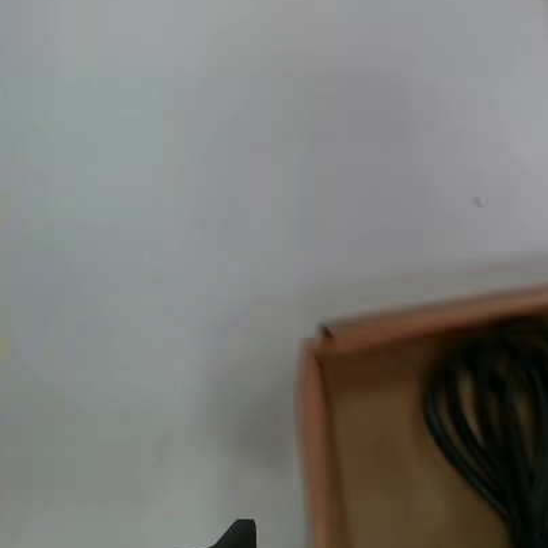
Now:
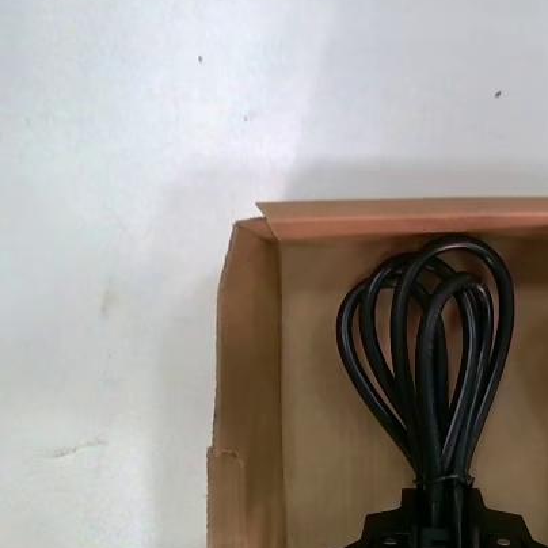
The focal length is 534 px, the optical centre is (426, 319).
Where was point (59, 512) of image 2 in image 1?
out of view
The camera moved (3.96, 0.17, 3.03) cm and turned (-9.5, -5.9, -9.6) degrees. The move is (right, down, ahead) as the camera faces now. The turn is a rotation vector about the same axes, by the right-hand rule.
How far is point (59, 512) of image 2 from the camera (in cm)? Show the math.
In image 1: out of view, so can't triangulate
Depth by eye ≈ 20.6 cm
